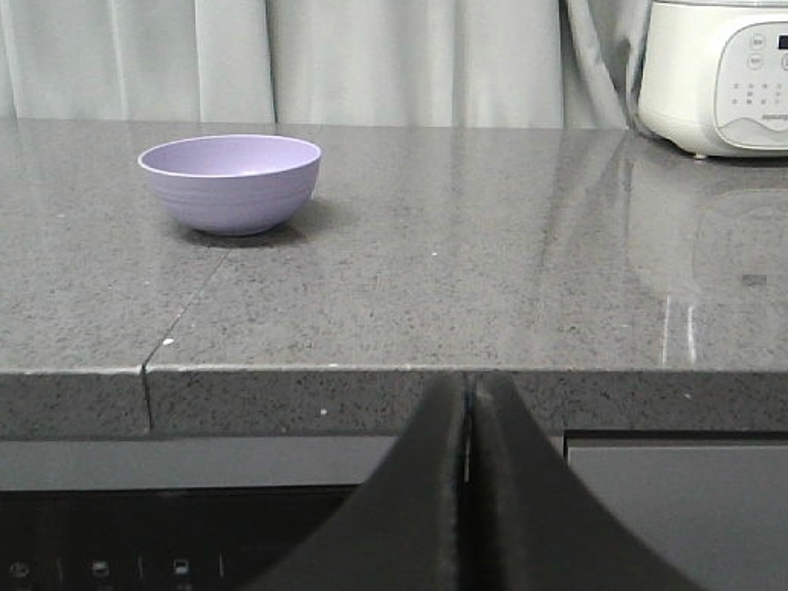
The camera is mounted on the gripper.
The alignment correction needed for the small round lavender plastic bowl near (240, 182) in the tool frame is 15.8 centimeters to the left and 8.1 centimeters down.
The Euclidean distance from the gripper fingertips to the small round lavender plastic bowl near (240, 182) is 44.8 centimeters.
